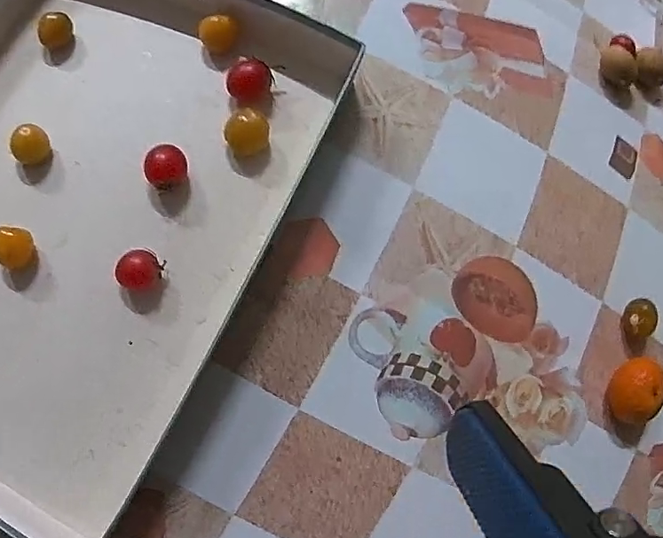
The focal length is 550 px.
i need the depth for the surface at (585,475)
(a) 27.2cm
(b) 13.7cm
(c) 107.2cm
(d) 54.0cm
(a)
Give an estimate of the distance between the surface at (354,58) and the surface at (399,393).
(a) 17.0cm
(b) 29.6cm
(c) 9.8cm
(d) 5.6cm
(a)
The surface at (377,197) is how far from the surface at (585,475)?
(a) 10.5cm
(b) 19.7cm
(b)
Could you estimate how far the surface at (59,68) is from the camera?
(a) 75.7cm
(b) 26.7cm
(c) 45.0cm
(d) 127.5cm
(b)
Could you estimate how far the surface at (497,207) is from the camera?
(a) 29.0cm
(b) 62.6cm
(a)
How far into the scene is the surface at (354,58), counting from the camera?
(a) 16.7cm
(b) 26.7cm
(b)
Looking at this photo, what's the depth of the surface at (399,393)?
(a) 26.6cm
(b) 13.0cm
(a)
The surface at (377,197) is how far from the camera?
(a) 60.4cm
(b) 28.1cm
(b)
